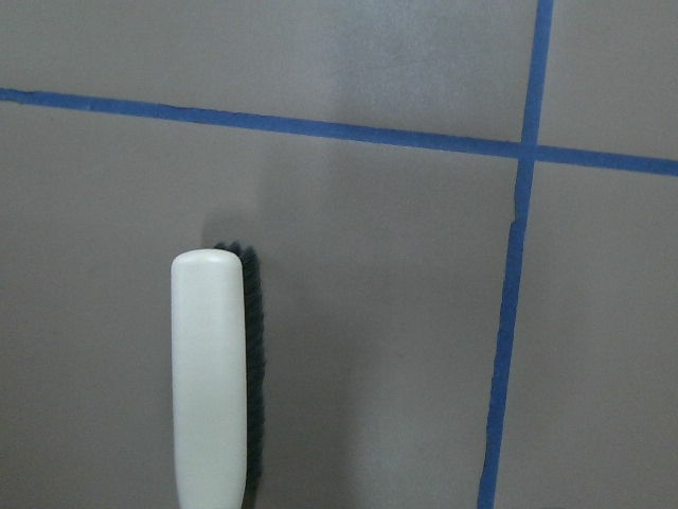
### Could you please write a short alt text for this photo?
A white object with a dark, bristly edge lies on a grey surface crossed by lines.

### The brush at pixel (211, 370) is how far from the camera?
10.8 in

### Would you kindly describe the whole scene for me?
The photo looks down on a plain grey surface divided by blue lines that cross towards the upper right. A long, white, rounded object with dark bristles showing along one side lies at the lower left, partly cut off by the bottom edge. The rest of the surface is empty.

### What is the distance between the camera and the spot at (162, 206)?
12.6 in

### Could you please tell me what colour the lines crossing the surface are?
The lines are blue.

